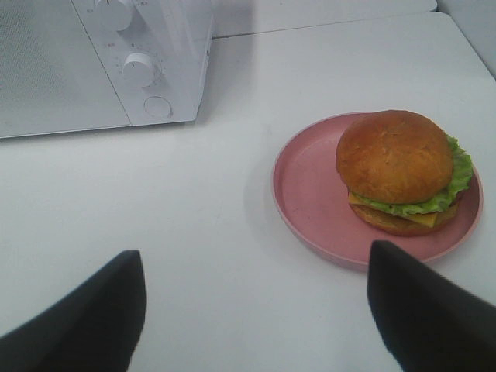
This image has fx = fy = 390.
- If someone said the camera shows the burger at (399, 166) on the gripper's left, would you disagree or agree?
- disagree
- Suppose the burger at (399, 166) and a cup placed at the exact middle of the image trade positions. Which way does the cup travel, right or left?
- right
